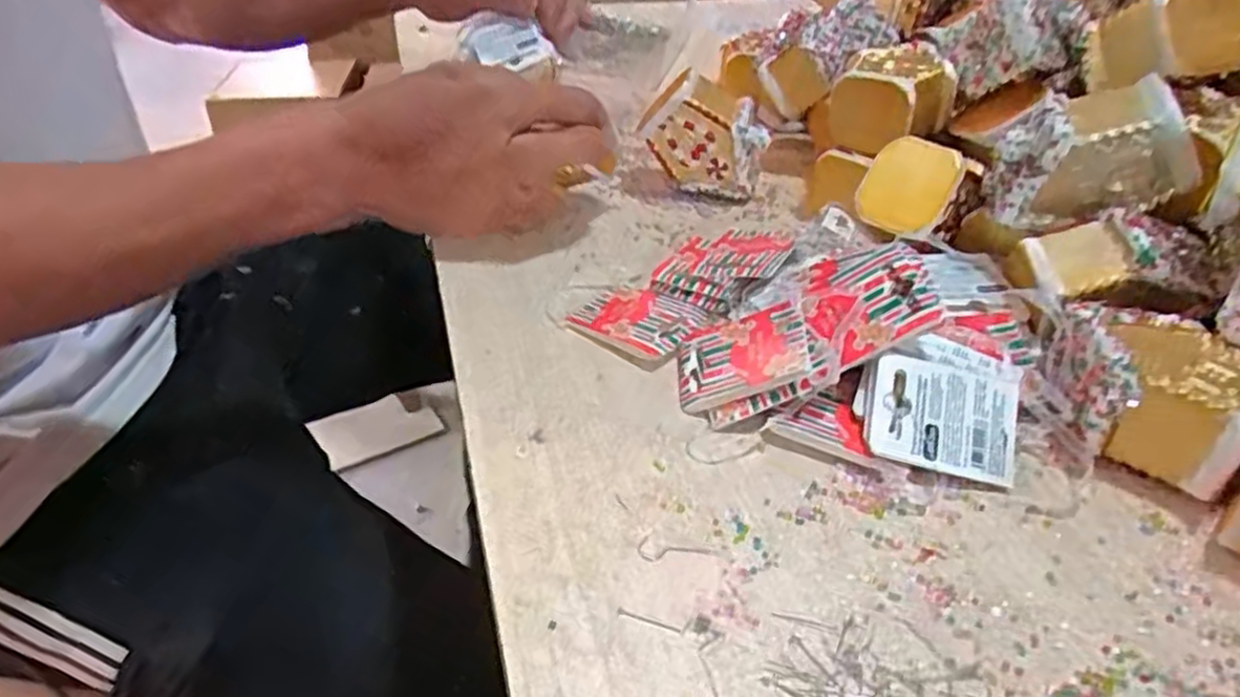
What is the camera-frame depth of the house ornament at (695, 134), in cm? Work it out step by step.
Edge pixels: (640, 119), (758, 179)
Actual span across the view: about 8.5 cm
Span in pixels = sqrt((758 - 640)^2 + (179 - 119)^2) = 132 px
Focal length: about 770 px
Depth = focal length * actual span / span in pixels = 770 * 8.5 / 132 = 49.6 cm
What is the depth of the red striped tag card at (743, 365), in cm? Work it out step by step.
Edge pixels: (678, 379), (809, 334)
Actual span across the view: about 6.1 cm
Span in pixels = sqrt((809 - 678)^2 + (379 - 334)^2) = 139 px
Depth = focal length * actual span / span in pixels = 770 * 6.1 / 139 = 33.8 cm
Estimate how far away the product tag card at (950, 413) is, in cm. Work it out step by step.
Edge pixels: (864, 402), (1015, 436)
Actual span across the view: about 6.3 cm
Span in pixels = sqrt((1015 - 864)^2 + (436 - 402)^2) = 155 px
Depth = focal length * actual span / span in pixels = 770 * 6.3 / 155 = 31.3 cm
